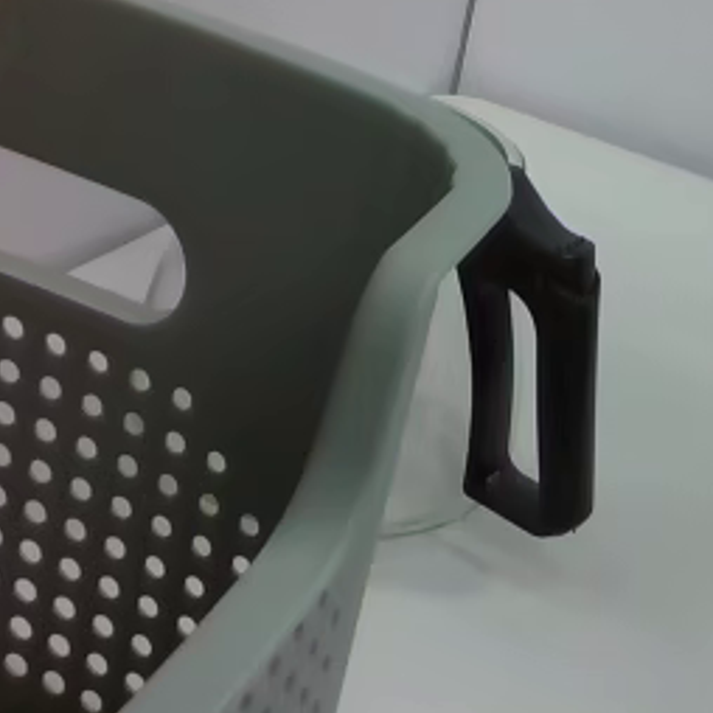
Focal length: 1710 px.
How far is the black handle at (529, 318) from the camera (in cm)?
51.8
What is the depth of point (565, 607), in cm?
52.0
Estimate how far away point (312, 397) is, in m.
0.330
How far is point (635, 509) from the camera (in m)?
0.581
